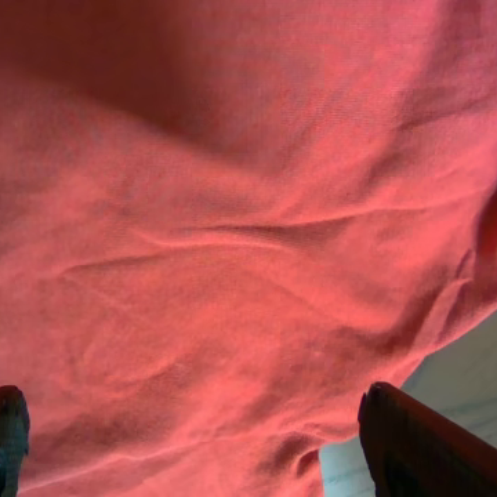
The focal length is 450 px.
In the wrist-mounted camera's frame, is an up or a down shift needed to point at the orange-red fabric at (162, 211)? Up.
What is the depth value of the orange-red fabric at (162, 211) (inches)? 6.1 in.
how much to nudge the hand left or right for the orange-red fabric at (162, 211)
[inches] 0.4 in left.
